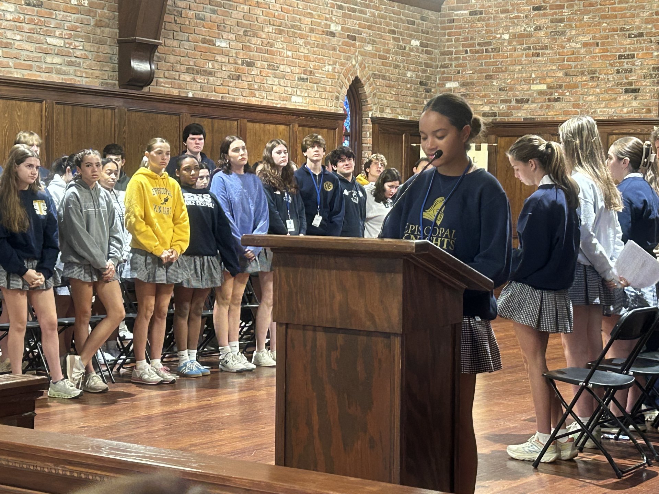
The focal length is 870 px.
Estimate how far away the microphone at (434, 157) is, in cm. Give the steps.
Opposite edges: (441, 149), (381, 224)
Physical size across the line of sight: about 30.9 cm
Apparent size = sqrt((441 - 381)^2 + (224 - 149)^2) = 96 px
Depth = focal length * physical size / apparent size = 870 * 30.9 / 96 = 280.0 cm
